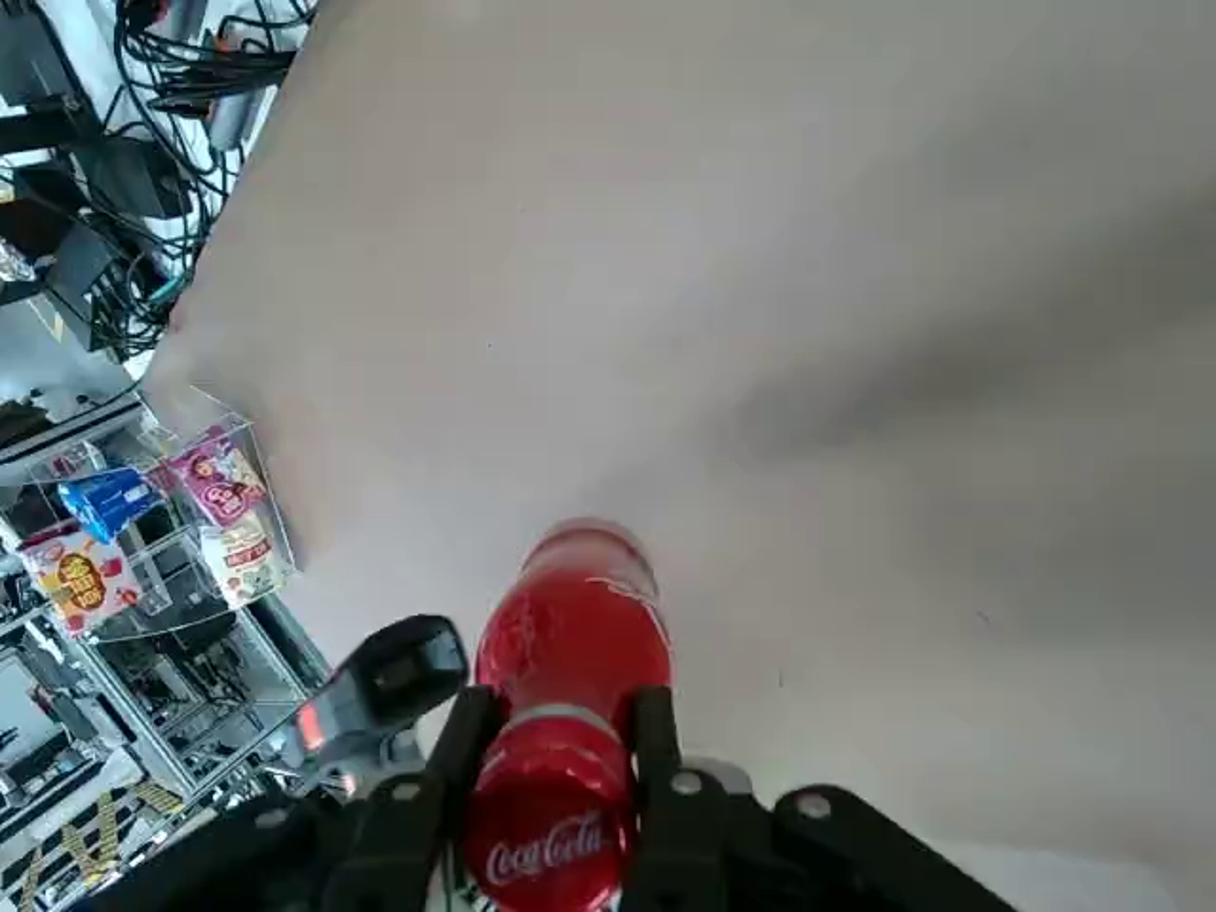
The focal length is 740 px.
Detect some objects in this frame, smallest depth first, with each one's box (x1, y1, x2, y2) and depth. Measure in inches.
1. blue snack bag: [57, 467, 163, 543], 39.8 in
2. pink snack bag: [167, 428, 266, 528], 43.2 in
3. pink snack bag: [19, 521, 142, 635], 44.1 in
4. white snack bag: [200, 513, 289, 610], 46.5 in

